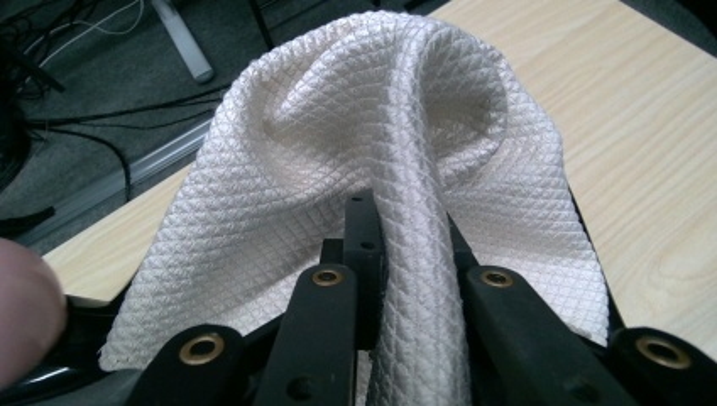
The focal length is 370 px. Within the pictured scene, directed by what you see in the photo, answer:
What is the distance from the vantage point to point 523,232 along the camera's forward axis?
154 mm

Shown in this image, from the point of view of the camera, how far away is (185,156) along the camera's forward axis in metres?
1.153

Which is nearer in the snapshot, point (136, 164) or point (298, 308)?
point (298, 308)

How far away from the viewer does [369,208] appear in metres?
0.102

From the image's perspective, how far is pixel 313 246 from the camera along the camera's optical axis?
163 millimetres

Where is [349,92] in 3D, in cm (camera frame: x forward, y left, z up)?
(11.9, 0.3, 3.6)

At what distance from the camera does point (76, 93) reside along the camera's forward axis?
4.322 feet

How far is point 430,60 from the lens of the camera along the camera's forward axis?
104 mm

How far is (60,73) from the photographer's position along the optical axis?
1.368m

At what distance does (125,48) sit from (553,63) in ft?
5.053

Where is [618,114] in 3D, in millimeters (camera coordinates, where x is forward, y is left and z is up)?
(346, -247, 85)

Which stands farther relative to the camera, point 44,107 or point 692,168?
point 44,107

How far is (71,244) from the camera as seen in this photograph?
359mm

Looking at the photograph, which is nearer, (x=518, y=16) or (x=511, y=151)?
(x=511, y=151)

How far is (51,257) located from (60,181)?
1.057 m

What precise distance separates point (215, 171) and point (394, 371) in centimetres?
9.0

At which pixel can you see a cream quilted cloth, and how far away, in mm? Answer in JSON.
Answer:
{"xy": [381, 142], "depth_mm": 95}

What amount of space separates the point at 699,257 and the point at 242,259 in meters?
0.347
